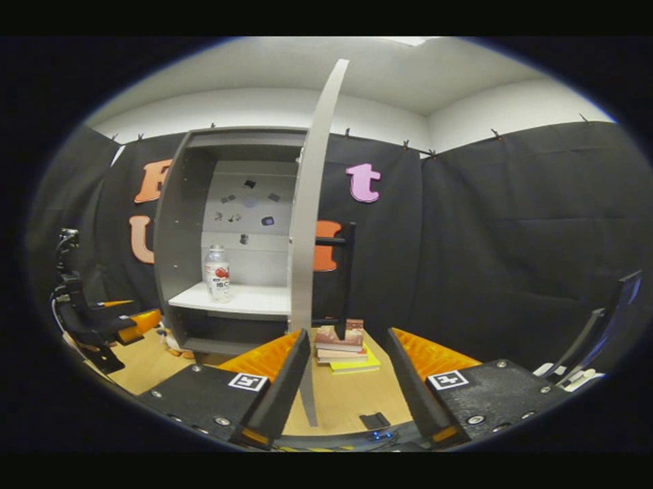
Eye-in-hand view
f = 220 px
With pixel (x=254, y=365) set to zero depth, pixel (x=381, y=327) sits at 1.04 m.
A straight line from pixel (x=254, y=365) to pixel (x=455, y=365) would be 0.11 m long.
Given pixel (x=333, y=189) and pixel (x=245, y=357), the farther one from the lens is pixel (x=333, y=189).
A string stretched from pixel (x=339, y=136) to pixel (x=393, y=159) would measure 0.35 m.
